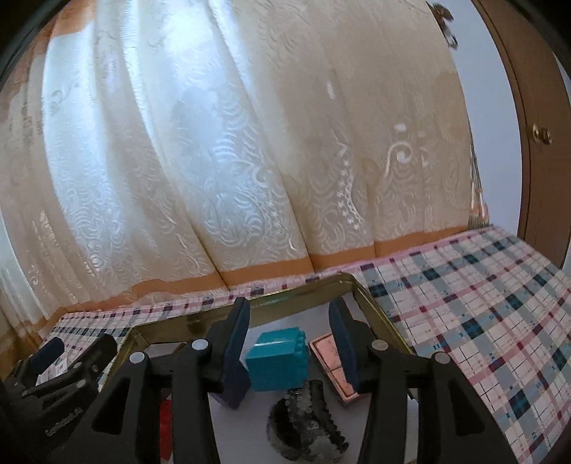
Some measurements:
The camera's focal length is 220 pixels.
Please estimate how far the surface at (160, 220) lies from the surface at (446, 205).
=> about 45.4 centimetres
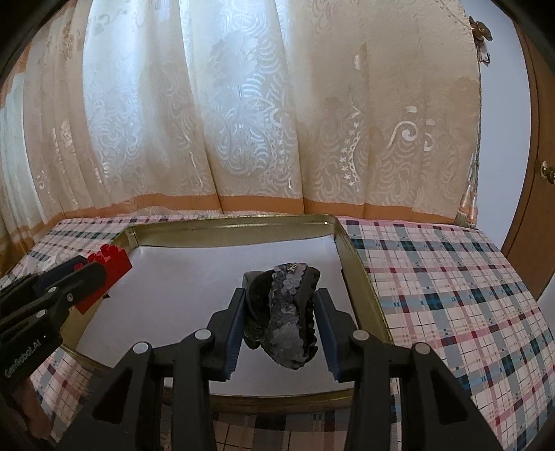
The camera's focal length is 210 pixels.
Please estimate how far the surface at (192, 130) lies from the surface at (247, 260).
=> about 22.2 centimetres
